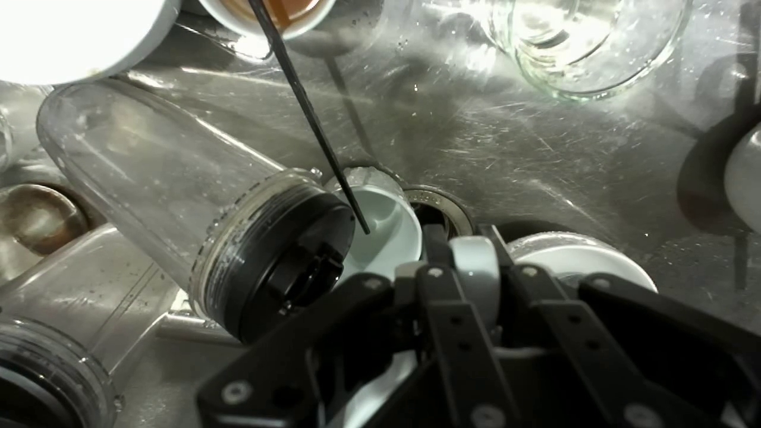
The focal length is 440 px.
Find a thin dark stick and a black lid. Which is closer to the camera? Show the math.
Thin dark stick: at (263, 22), depth ≈ 24.6 cm
Black lid: at (289, 271), depth ≈ 21.8 cm
Comparison: 21.8 < 24.6
Closer to the camera: black lid
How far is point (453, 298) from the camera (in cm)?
11.1
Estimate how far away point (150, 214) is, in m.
0.240
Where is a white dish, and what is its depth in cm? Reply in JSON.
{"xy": [72, 40], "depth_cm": 23.9}
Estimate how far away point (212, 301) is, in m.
0.223
